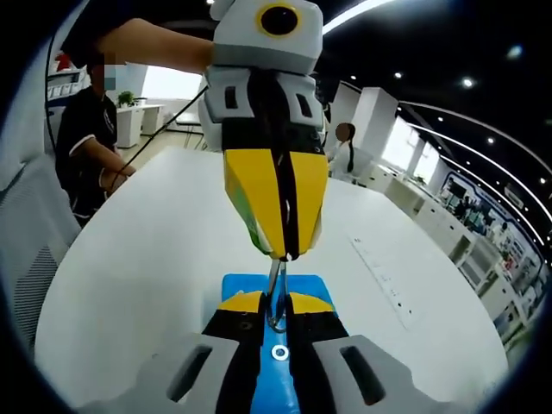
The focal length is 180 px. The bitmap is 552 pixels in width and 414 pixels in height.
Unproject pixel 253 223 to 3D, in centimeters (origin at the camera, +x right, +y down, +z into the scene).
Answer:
(-1.0, 0.5, 7.4)

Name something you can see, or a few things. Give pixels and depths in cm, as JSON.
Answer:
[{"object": "container floor", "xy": [245, 282], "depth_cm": 18.7}]

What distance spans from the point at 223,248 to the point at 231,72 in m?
0.249

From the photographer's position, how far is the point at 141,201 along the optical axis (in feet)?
0.998

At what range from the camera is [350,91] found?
373.3 centimetres

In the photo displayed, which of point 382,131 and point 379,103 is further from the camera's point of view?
point 382,131

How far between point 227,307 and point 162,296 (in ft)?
0.519

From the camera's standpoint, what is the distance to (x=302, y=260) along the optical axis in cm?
31.1

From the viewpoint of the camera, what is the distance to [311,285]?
0.214 meters

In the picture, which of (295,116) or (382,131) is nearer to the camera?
(295,116)

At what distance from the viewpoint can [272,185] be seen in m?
0.076

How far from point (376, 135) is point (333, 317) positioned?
4.551 m

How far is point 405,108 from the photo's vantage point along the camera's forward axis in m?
3.390

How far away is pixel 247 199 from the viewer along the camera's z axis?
0.237ft

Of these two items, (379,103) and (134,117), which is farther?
(379,103)

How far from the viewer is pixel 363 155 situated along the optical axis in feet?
7.019

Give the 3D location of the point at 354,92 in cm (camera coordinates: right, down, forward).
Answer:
(205.3, -311.7, 374.9)

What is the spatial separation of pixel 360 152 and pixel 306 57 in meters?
2.380
